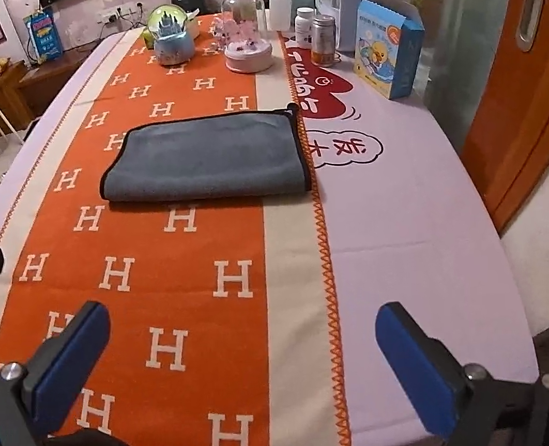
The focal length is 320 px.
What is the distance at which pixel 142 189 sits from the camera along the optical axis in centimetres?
40.6

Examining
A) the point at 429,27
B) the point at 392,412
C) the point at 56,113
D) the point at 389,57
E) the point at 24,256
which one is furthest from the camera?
the point at 429,27

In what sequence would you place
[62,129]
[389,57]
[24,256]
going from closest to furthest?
[24,256]
[389,57]
[62,129]

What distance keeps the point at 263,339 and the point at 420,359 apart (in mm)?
250

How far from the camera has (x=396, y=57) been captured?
0.485 meters

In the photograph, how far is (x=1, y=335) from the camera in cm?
29.4

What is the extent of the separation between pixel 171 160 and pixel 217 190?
0.342 feet

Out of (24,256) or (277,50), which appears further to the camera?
(277,50)

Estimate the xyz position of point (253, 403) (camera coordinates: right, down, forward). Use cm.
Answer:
(-1.7, 17.7, 27.3)

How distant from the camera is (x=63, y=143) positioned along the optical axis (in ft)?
1.721

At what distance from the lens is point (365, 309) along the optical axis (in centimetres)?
33.0

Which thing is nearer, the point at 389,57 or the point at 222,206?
the point at 222,206

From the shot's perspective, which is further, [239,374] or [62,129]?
[62,129]

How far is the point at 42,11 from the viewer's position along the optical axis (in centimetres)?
154.7

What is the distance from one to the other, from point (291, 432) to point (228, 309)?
0.486ft

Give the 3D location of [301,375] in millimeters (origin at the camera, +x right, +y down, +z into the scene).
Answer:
(29, 152, 289)

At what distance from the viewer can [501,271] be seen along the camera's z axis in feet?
1.130

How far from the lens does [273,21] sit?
2.526ft

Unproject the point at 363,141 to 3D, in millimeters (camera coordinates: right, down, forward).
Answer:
(146, -129, 488)

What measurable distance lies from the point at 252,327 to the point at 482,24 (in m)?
0.723

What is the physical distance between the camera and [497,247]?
0.365 meters

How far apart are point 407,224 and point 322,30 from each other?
444mm

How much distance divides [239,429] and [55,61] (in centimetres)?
269.4
